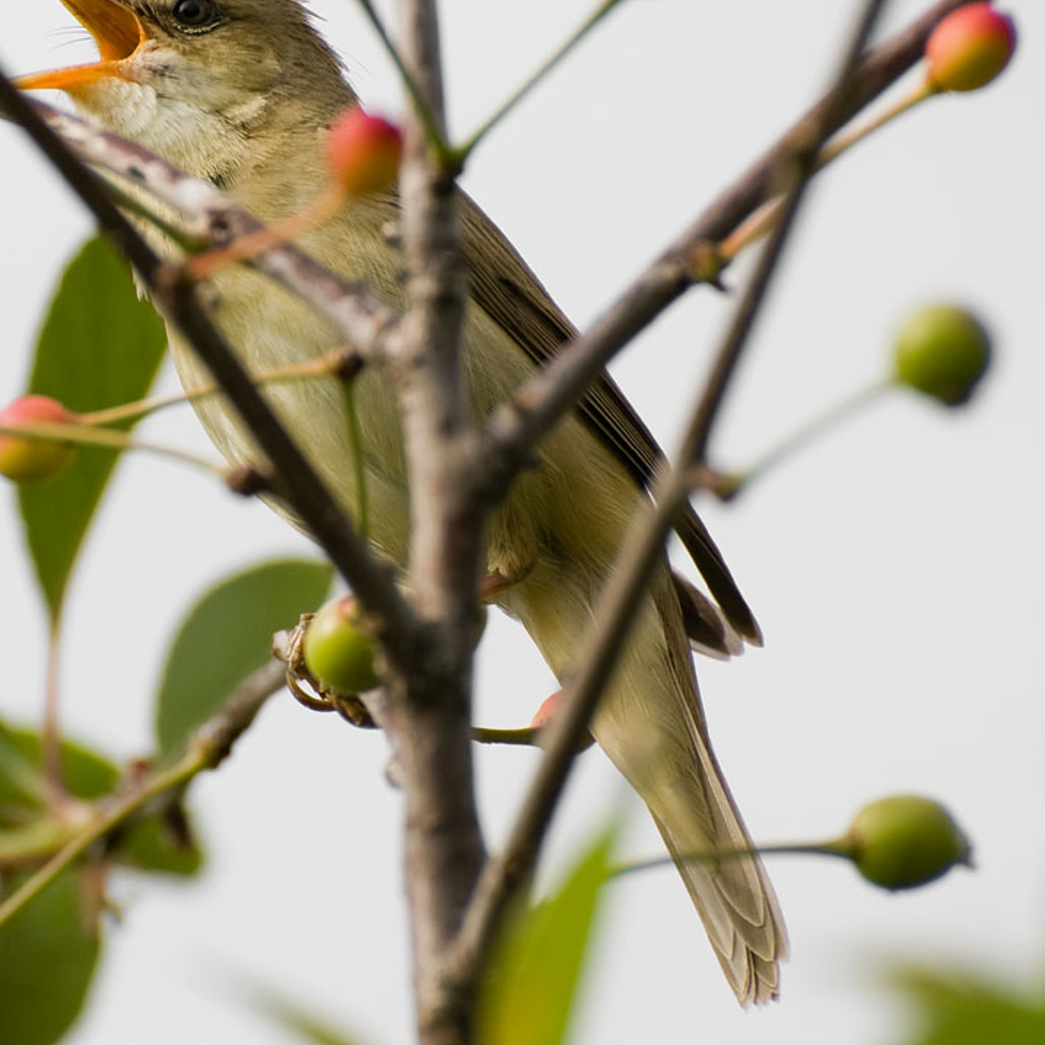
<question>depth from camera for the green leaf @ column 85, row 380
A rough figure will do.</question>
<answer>I'd say 26 cm.</answer>
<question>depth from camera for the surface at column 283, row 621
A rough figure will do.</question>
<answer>I'd say 28 cm.</answer>
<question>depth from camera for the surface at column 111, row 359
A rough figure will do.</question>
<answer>I'd say 27 cm.</answer>
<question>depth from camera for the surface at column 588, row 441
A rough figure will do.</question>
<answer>I'd say 37 cm.</answer>
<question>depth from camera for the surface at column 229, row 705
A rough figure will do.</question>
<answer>I'd say 27 cm.</answer>
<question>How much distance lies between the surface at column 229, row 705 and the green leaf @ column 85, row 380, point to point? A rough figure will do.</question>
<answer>Straight line: 4 cm.</answer>
